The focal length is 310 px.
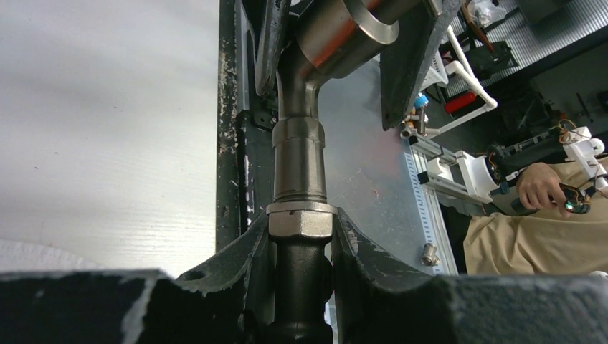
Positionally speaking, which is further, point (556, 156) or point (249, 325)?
point (556, 156)

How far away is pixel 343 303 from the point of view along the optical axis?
0.088 meters

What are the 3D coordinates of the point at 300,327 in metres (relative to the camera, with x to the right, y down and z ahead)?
(-0.003, 0.050, 0.099)

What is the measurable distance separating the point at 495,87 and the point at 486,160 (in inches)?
143.76

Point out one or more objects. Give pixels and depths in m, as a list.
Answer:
- hex nut (300, 221): 0.103 m
- faucet (300, 165): 0.112 m

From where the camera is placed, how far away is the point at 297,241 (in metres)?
0.104

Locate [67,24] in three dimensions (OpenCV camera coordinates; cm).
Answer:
(-26.2, -16.2, 33.3)

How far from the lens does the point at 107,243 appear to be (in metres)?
0.286

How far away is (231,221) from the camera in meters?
0.396

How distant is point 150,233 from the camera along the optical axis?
31.6cm

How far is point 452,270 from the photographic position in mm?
732

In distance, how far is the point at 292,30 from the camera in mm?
119

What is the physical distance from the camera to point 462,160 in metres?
0.959

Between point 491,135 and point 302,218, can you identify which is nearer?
point 302,218

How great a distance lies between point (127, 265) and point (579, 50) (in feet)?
15.121

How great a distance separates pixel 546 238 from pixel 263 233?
3.279 ft

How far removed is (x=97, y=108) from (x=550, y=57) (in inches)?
177.81

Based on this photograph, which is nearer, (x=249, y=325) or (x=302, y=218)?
(x=249, y=325)
